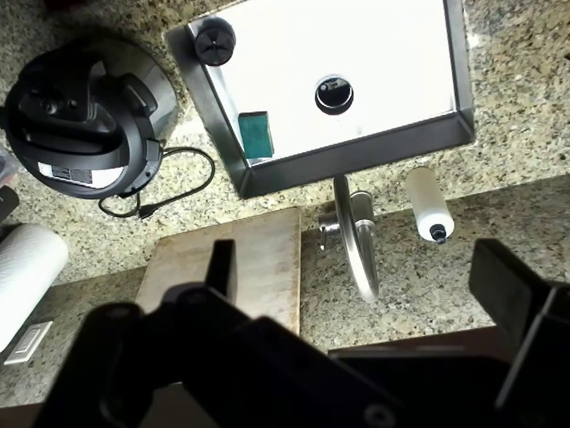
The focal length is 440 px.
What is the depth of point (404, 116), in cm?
102.2
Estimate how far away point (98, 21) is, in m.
0.81
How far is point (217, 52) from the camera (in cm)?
95.4
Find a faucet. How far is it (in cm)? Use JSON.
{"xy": [350, 222], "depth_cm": 63.8}
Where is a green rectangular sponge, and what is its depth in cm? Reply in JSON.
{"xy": [252, 120], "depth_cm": 105.4}
